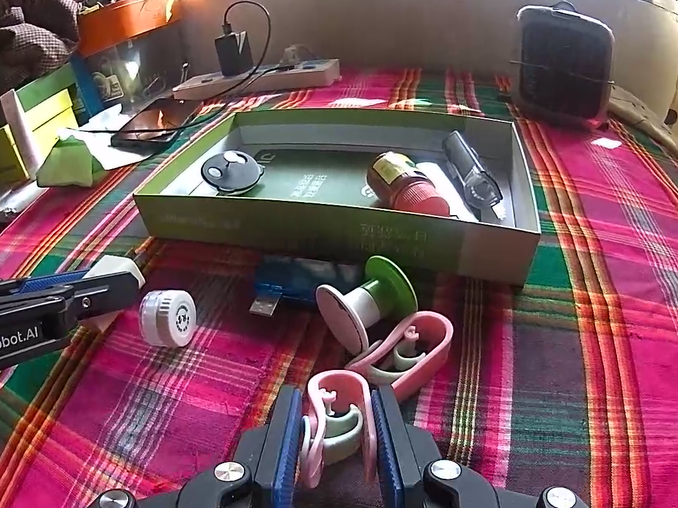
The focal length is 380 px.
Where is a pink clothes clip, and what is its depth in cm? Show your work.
Position in the image: (394, 362)
Endpoints: (389, 334), (427, 381)
Span in the image = √((427 - 389)² + (381 - 334)²) = 60 px
Physical span ≈ 2.4 cm
Depth = focal length · physical span / span in the image = 380 · 2.4 / 60 = 15.2 cm
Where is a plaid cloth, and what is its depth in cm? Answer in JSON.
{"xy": [639, 377], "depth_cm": 13.5}
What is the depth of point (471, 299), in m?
0.18
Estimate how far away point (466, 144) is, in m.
0.23
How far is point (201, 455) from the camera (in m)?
0.14
